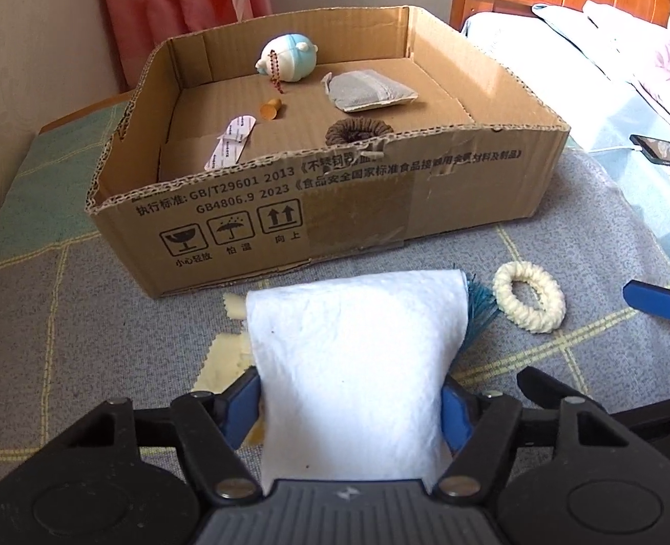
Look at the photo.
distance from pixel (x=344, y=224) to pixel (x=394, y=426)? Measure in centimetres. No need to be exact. ~11 cm
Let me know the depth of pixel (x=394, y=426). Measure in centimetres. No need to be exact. ~12 cm
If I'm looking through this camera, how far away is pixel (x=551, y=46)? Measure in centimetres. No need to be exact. ~74 cm
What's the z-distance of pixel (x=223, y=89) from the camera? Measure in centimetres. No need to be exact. ~32 cm
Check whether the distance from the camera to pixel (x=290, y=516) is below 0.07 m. yes
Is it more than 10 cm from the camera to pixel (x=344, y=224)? yes
